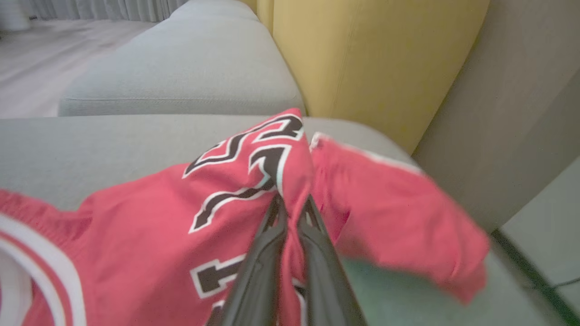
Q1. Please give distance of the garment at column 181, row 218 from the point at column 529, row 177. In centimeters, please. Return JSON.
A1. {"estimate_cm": 74.2}

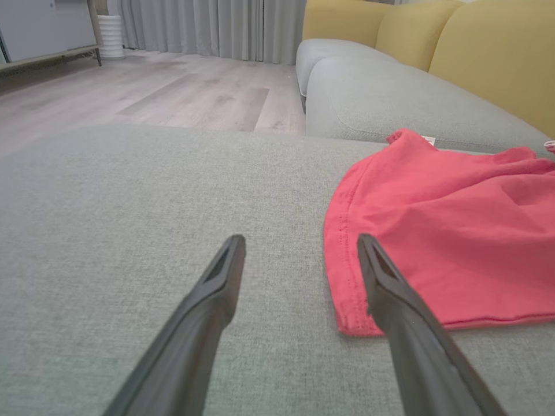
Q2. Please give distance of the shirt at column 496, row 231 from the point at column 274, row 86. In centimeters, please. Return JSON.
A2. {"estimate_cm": 237.7}

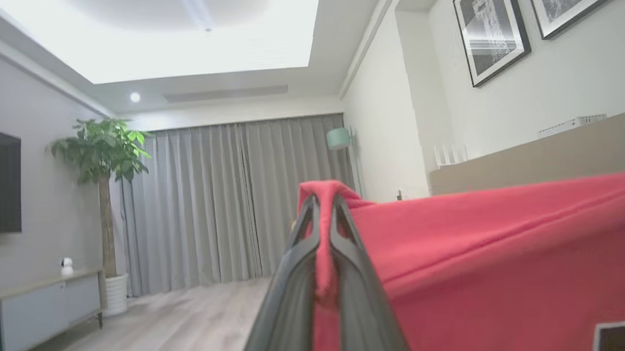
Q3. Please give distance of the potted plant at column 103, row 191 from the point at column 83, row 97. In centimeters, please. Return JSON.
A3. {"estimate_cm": 103.9}

